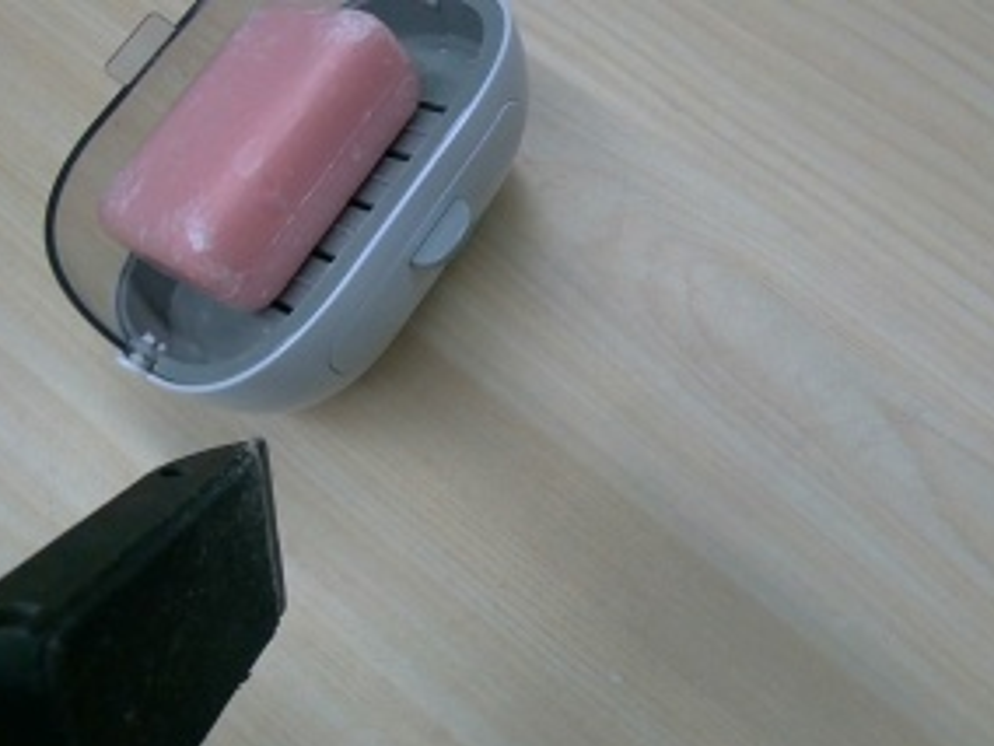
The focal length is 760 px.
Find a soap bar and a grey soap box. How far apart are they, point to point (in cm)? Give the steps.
Soap bar: pixel (239, 183), depth: about 17.0 cm
Grey soap box: pixel (264, 358), depth: about 16.2 cm
Gap across the image: about 4.1 cm
Depth gap = 17.0 - 16.2 = 0.8 cm
Straight-line distance = sqrt(gap across the image^2 + depth gap^2) = sqrt(4.1^2 + 0.8^2) = 4.2 cm
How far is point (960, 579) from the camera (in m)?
0.217
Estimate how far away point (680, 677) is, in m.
0.212
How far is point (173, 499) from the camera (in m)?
0.074
